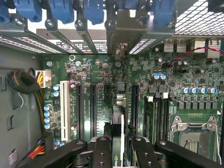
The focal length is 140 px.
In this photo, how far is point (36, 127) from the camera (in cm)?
19.6

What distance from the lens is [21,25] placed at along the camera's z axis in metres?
0.092

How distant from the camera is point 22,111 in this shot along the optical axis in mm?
166

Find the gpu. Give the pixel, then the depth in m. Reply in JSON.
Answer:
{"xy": [118, 126], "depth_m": 0.129}

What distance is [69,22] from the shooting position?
8.8cm

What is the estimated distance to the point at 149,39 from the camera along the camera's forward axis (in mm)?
111

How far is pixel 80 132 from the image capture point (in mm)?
207

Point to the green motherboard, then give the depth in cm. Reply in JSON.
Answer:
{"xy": [87, 70], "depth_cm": 20.3}

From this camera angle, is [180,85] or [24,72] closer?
[24,72]

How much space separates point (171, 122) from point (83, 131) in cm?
13.5

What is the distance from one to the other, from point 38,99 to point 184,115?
21.9 cm

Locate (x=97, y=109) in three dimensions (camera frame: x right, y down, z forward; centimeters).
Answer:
(-2.1, 3.6, 20.7)

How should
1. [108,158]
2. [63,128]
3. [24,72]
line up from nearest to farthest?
[108,158]
[24,72]
[63,128]

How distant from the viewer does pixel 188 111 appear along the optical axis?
21.1 centimetres

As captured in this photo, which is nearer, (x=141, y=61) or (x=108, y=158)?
(x=108, y=158)

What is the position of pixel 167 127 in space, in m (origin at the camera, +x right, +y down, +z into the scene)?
(0.086, 0.064, 0.210)

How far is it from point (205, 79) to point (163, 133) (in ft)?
0.340

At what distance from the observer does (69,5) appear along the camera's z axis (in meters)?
0.079

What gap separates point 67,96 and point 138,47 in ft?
0.388
